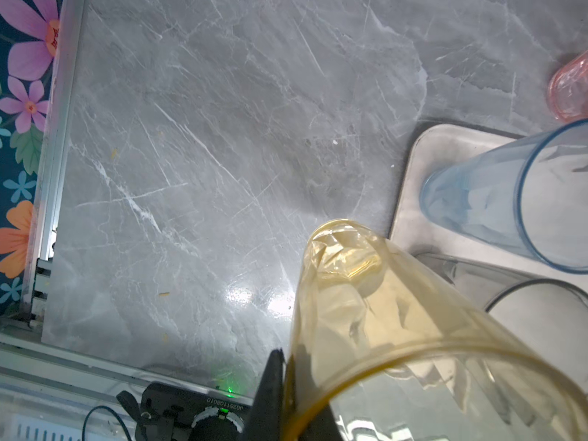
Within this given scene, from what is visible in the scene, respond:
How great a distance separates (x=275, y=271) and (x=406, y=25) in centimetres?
29.4

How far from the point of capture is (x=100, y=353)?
304 millimetres

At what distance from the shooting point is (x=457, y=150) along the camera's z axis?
27.7 centimetres

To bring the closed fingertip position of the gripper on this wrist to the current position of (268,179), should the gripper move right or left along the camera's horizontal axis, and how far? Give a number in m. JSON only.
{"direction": "left", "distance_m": 0.029}

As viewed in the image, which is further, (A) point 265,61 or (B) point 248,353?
(B) point 248,353

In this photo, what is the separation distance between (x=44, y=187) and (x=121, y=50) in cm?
19.6

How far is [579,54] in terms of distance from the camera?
0.883 feet

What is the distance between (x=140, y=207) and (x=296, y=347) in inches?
10.85

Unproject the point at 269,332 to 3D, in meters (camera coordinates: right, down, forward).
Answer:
(-0.029, 0.128, 0.300)

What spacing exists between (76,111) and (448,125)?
1.363 feet

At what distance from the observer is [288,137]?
0.281 meters

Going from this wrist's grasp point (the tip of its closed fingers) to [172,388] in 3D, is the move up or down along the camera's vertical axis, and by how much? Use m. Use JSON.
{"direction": "down", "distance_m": 0.143}

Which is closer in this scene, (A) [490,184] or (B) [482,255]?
(A) [490,184]

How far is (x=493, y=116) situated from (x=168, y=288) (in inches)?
16.40

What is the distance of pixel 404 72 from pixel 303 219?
189 mm

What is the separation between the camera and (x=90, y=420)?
302 mm

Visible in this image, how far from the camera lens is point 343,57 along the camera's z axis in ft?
0.898

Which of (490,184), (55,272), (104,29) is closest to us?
(490,184)

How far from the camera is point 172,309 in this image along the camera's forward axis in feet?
0.981

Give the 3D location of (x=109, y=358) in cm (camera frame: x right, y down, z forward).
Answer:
(-22.9, 16.2, 30.5)

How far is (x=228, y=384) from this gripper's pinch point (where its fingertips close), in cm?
26.7

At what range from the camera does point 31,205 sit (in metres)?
0.338

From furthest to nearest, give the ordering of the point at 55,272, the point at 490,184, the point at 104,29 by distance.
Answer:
the point at 55,272 → the point at 104,29 → the point at 490,184

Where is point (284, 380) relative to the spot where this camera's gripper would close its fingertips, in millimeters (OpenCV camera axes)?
(-2, -5, -17)

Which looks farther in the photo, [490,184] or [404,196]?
[404,196]

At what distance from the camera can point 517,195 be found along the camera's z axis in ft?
0.463

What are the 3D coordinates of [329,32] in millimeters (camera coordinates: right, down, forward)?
(38, -192, 272)
